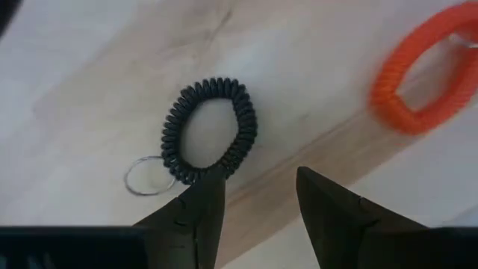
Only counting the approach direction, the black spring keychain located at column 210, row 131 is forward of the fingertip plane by 1.7 centimeters.
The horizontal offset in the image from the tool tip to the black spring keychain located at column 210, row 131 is 2.5 centimeters to the left.
